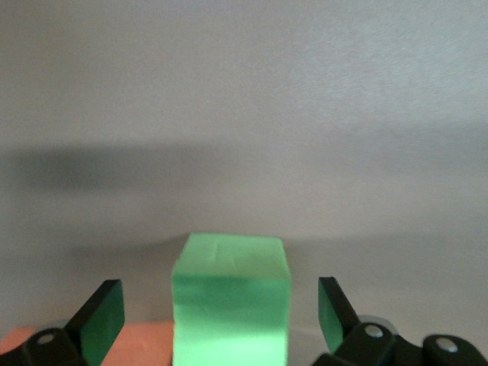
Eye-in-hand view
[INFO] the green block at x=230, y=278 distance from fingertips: 0.2 inches
